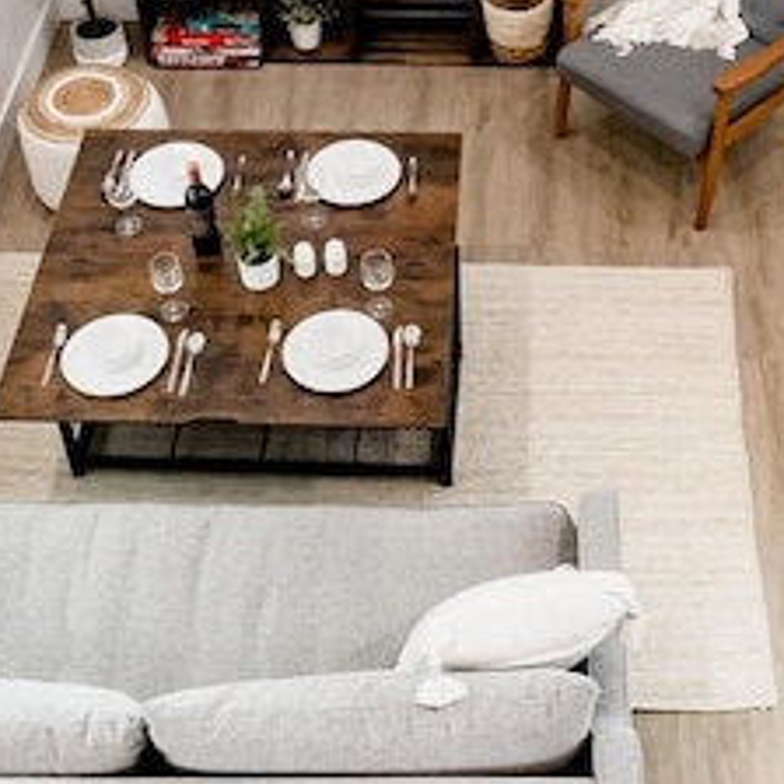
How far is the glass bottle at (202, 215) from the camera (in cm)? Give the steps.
Opposite edges: (195, 162), (207, 258)
True size ≈ 24.6 cm
Size in the image = √((207 - 195)² + (258 - 162)²) = 97 px
Focal length ≈ 1460 px
Depth = focal length · true size / size in the image = 1460 · 24.6 / 97 = 370.3 cm
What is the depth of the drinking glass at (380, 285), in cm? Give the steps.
Opposite edges: (378, 249), (378, 319)
True size ≈ 17.8 cm
Size in the image = 319 - 249 = 70 px
Depth = focal length · true size / size in the image = 1460 · 17.8 / 70 = 371.3 cm
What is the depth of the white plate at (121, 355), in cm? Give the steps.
Opposite edges: (58, 355), (170, 355)
True size ≈ 26.6 cm
Size in the image = 170 - 58 = 112 px
Depth = focal length · true size / size in the image = 1460 · 26.6 / 112 = 346.8 cm
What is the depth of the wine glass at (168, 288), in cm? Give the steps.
Opposite edges: (164, 250), (171, 325)
True size ≈ 18.7 cm
Size in the image = √((171 - 164)² + (325 - 250)²) = 75 px
Depth = focal length · true size / size in the image = 1460 · 18.7 / 75 = 364.0 cm
